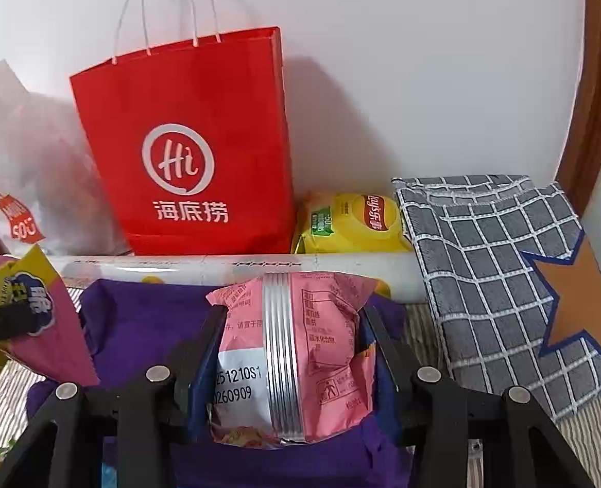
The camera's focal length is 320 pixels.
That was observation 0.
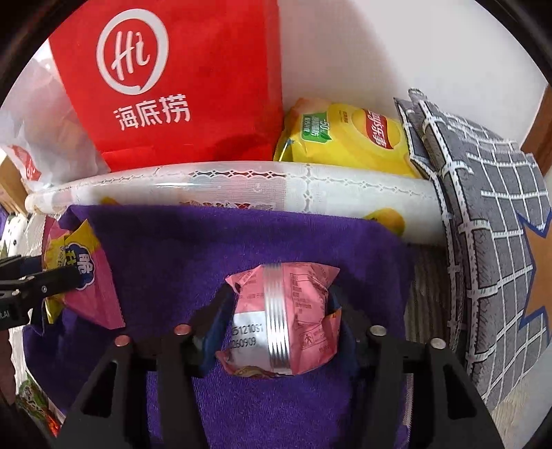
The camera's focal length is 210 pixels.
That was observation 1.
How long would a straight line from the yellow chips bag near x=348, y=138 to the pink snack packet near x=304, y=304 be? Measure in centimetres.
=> The distance is about 16.2 cm.
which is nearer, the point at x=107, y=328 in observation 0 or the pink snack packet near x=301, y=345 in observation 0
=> The pink snack packet near x=301, y=345 in observation 0 is nearer.
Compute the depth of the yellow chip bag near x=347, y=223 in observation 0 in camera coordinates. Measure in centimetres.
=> About 39.3 cm from the camera.
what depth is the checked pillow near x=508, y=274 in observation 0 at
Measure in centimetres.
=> Around 30.2 cm.
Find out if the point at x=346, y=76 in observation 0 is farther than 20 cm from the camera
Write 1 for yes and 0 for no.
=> 1
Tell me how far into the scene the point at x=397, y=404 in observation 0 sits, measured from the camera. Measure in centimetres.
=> Somewhere near 7.1 cm.
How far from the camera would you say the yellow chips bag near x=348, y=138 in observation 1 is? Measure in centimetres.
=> About 18.3 cm from the camera.
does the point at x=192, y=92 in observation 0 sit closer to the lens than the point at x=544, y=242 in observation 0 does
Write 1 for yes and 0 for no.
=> 1
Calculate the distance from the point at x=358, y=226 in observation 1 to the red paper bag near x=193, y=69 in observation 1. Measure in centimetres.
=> Estimated: 16.3 cm.
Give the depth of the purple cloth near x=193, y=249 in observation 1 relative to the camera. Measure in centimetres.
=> 16.1 cm, roughly.
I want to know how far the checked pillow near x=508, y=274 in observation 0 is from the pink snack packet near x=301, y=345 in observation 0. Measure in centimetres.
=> That's roughly 31.5 cm.
